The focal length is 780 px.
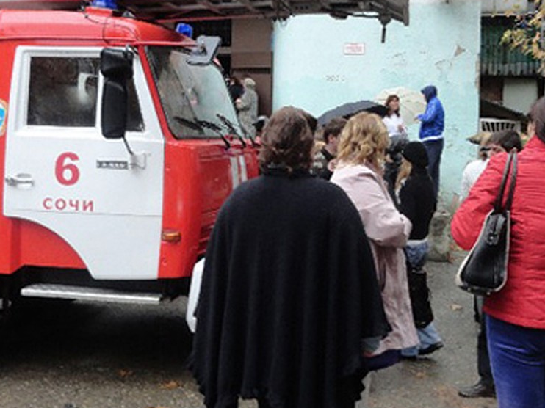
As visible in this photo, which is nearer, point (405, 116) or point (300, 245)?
point (300, 245)

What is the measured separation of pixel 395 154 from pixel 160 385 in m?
2.98

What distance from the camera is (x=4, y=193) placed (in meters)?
5.56

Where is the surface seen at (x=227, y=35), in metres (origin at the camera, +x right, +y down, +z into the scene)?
(-0.90, -3.34, 15.44)

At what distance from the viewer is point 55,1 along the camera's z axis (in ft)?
19.7

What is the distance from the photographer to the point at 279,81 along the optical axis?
15.1 metres

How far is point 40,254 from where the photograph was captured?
561cm

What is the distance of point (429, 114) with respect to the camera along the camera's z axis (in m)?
12.4

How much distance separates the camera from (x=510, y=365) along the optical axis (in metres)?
3.35

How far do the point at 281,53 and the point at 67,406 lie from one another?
1065 centimetres

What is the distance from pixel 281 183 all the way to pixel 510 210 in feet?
3.38

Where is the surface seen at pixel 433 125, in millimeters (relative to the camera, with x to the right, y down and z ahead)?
(2587, -1267, 12501)

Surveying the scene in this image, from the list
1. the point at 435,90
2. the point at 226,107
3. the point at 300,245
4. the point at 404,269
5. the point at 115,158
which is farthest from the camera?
the point at 435,90

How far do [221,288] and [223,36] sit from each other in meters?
13.0

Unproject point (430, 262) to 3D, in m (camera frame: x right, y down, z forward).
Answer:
(2.13, 0.78, 10.57)

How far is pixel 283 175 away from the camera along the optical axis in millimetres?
2949

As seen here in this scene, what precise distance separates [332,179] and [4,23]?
306 centimetres

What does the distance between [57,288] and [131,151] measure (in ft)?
3.84

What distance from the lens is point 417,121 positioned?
557 inches

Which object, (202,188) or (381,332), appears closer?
(381,332)

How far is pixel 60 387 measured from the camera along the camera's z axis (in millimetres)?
5753

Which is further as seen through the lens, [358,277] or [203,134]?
[203,134]

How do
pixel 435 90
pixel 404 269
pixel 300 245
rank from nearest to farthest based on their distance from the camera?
pixel 300 245 < pixel 404 269 < pixel 435 90
